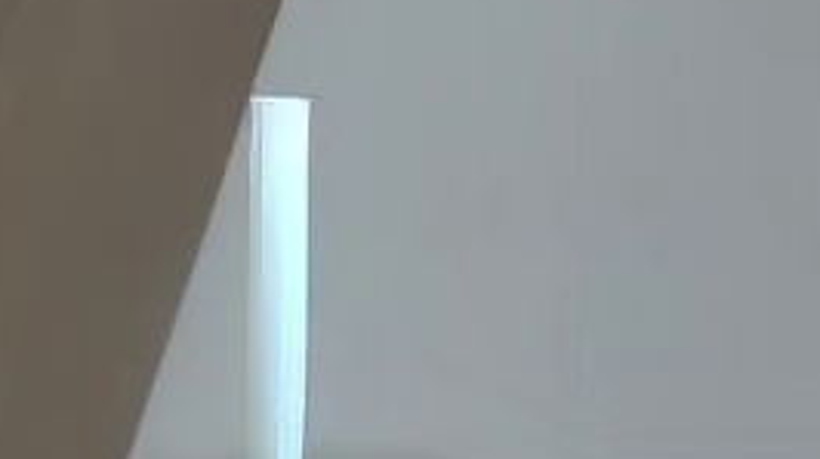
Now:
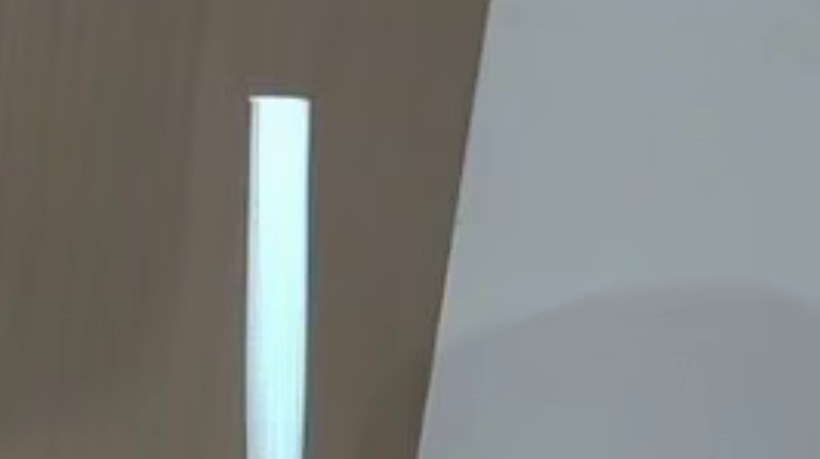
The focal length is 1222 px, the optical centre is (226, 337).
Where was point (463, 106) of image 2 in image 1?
[208, 213]
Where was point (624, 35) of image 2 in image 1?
[383, 175]
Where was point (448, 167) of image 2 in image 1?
[181, 274]
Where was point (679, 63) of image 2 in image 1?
[433, 213]
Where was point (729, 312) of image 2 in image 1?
out of view
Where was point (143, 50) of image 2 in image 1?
out of view
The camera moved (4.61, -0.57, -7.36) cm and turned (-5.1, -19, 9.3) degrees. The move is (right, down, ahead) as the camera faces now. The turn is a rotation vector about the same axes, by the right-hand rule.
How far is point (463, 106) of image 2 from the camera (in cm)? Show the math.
In image 1: (208, 213)
Lens distortion: small
Without the rotation = (208, 213) rotated by (5.1, 19, -9.3) degrees = (597, 63)
Parallax in x = 597 - 463 = 134 px
Pixels from centre = 597 - 226 = 371 px
Depth = (focal length * move right - pixels from centre * move ahead) / parallax = (1222 * 4.61 - 371 * (-7.36)) / 134 = (5633.42 - (-2730.56)) / 134 = 8363.98 / 134 = 62.4 cm
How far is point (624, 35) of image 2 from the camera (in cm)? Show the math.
In image 1: (383, 175)
Lens distortion: small
Without the rotation = (383, 175) rotated by (5.1, 19, -9.3) degrees = (793, -23)
Parallax in x = 793 - 624 = 169 px
Pixels from centre = 793 - 226 = 567 px
Depth = (focal length * move right - pixels from centre * move ahead) / parallax = (1222 * 4.61 - 567 * (-7.36)) / 169 = (5633.42 - (-4173.12)) / 169 = 9806.54 / 169 = 58.0 cm
